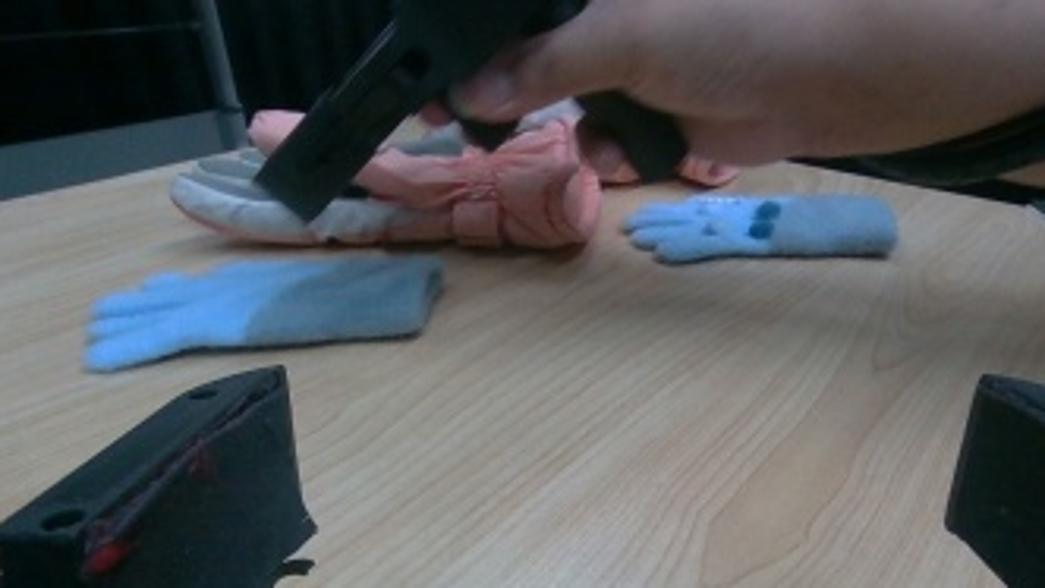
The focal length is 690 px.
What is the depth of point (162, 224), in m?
0.378
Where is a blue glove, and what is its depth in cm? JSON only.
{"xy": [262, 303], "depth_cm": 27.4}
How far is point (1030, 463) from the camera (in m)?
0.078
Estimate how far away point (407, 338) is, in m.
0.269
